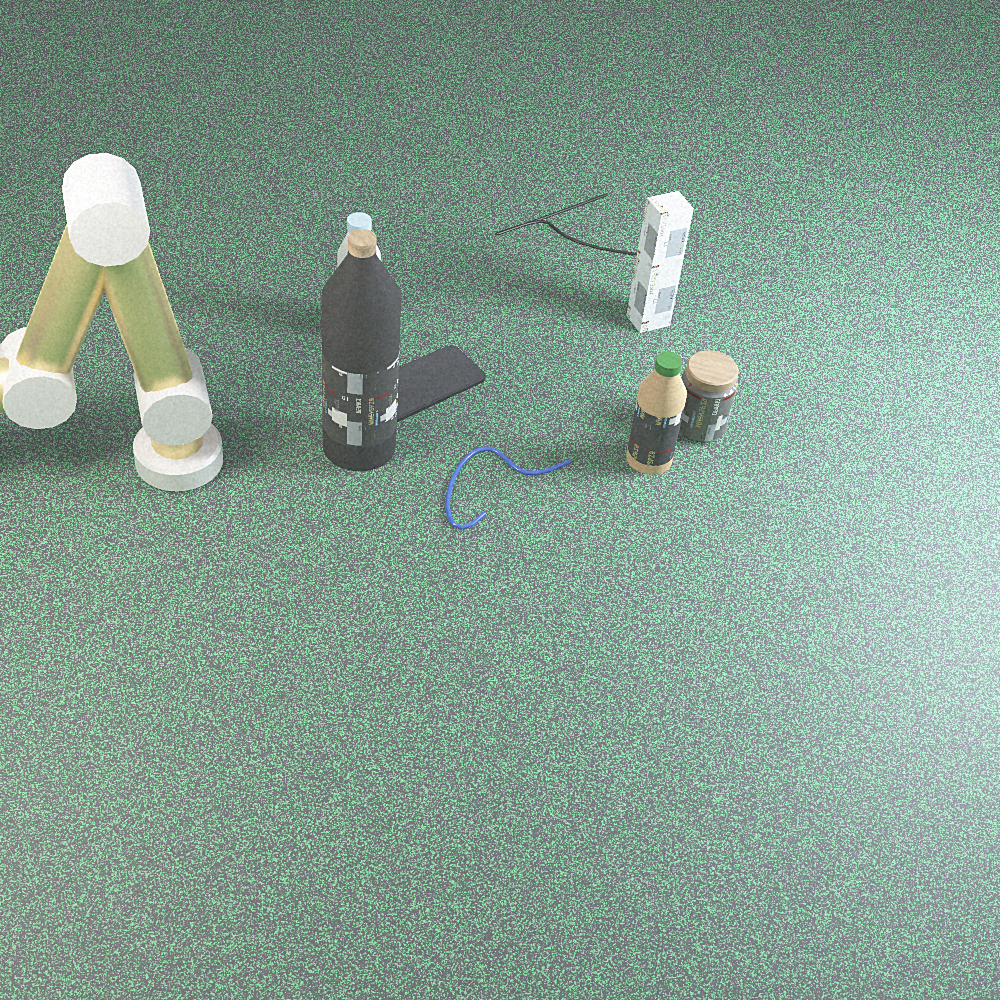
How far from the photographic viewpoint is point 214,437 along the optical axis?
1.830m

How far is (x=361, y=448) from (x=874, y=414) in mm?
664

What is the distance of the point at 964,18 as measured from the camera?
2.729 m

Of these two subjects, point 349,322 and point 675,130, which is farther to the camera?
point 675,130

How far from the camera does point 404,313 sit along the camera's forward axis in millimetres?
2065

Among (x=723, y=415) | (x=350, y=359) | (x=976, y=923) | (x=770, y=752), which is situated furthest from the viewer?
(x=723, y=415)

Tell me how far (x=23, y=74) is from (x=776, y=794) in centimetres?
160.0

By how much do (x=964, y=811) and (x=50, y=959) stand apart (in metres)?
0.902

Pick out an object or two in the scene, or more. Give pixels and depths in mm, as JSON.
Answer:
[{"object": "box", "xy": [659, 261], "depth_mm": 1991}, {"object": "phone", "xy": [435, 380], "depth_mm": 1966}]

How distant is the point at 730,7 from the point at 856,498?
3.834ft

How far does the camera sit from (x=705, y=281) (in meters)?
2.161

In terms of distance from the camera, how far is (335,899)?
146.9cm

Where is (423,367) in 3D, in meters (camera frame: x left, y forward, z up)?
(0.097, 1.982, 0.168)

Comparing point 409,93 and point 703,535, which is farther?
point 409,93

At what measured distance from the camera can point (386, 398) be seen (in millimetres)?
1791

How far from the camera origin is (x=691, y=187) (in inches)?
91.08

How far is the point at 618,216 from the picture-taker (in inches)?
88.58

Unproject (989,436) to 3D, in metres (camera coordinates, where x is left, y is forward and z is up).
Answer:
(-0.622, 1.985, 0.081)
